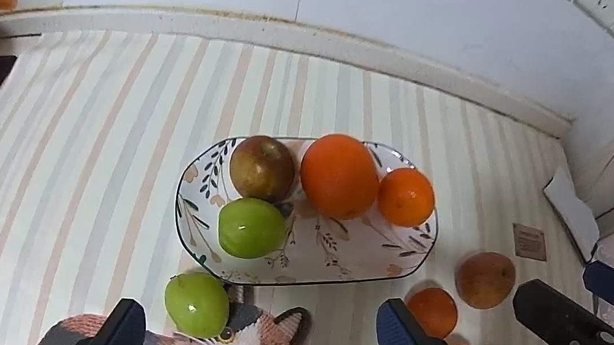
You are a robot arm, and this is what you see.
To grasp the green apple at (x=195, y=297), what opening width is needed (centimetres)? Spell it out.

five centimetres

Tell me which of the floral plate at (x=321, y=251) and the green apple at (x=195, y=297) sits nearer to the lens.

the green apple

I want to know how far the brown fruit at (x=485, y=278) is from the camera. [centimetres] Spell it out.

thirty centimetres

